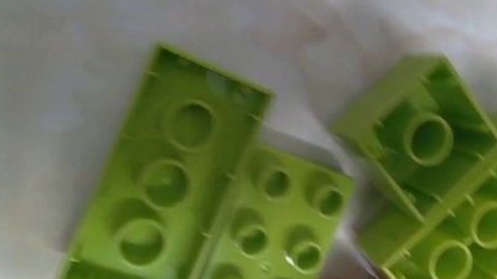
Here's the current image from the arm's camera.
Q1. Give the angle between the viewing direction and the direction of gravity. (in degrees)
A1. 15

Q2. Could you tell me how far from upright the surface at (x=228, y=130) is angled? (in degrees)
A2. 87

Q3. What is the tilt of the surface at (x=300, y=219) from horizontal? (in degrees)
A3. 2

